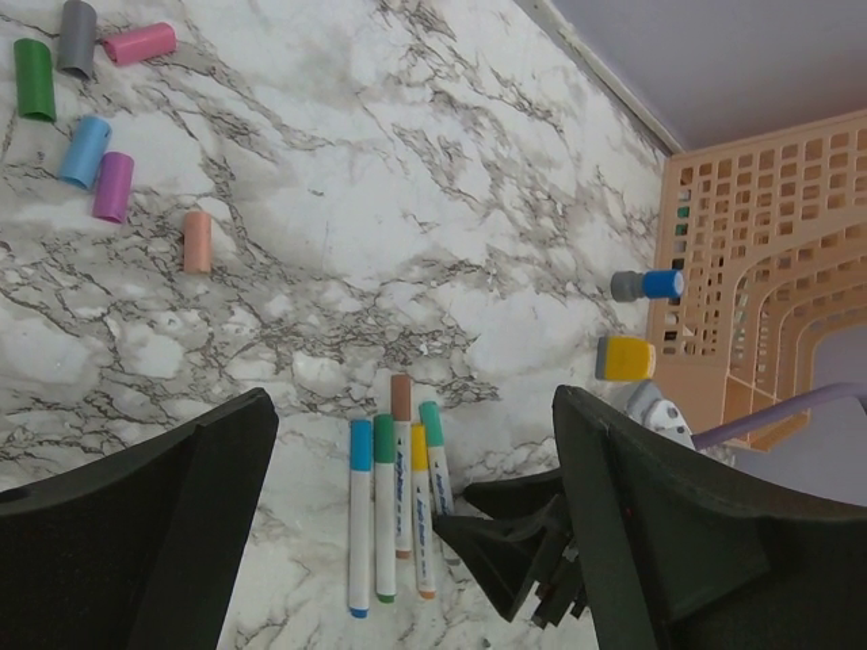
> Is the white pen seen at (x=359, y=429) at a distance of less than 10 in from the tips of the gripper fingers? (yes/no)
Yes.
